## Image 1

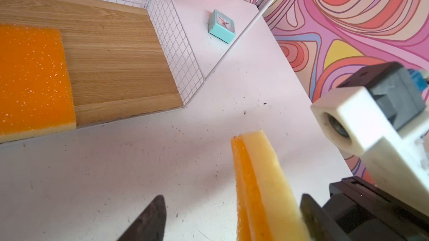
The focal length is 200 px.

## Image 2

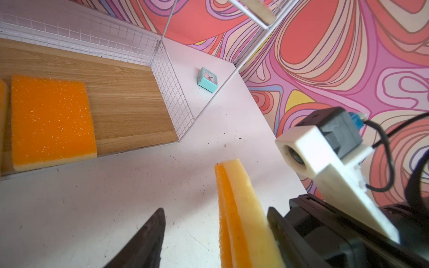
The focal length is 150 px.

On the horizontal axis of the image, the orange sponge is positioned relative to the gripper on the left.
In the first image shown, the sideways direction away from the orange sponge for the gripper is right.
